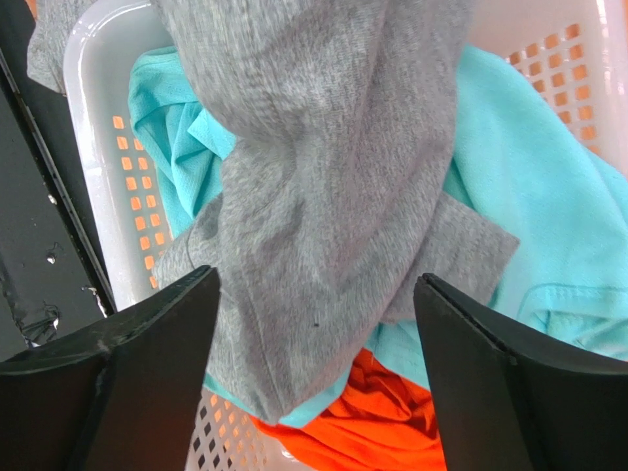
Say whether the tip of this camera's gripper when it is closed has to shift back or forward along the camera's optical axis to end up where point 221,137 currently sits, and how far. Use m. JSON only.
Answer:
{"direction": "forward", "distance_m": 0.055}

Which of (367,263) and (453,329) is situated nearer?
(453,329)

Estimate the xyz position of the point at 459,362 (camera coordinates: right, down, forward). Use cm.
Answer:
(3.5, 3.1, 10.2)

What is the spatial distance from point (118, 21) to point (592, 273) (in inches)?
9.85

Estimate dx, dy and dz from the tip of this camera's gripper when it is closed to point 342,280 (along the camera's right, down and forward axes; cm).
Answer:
(1.0, 0.1, 1.2)

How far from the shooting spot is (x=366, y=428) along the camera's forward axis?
10.12 inches

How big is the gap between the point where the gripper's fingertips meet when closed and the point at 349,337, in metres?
0.03

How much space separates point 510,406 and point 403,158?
103mm

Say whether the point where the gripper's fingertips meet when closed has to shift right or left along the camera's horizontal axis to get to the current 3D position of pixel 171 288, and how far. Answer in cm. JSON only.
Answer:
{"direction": "left", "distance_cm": 4.3}

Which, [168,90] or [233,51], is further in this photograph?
[168,90]

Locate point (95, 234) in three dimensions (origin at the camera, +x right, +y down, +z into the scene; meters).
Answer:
(-0.164, -0.001, 0.317)

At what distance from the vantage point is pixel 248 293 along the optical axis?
0.561 ft

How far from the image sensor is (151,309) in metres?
0.11

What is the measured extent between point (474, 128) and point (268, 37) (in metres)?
0.11

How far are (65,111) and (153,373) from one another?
28.0 cm

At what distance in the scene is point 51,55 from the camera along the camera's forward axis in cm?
28.3

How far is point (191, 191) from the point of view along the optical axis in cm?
21.6

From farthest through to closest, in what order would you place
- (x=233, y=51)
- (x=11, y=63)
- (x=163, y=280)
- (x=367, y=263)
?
(x=11, y=63) → (x=163, y=280) → (x=367, y=263) → (x=233, y=51)

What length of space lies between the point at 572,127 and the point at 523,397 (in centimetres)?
20.5

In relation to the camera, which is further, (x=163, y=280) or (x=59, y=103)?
(x=59, y=103)

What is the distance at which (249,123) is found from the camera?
0.15 meters

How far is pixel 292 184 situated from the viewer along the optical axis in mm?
158

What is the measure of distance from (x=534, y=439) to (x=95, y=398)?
7.3cm

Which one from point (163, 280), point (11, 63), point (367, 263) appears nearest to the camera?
point (367, 263)

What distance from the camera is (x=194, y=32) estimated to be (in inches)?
5.65

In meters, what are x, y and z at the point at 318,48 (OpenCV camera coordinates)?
(0.002, -0.061, 0.138)

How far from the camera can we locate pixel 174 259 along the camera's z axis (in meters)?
0.19
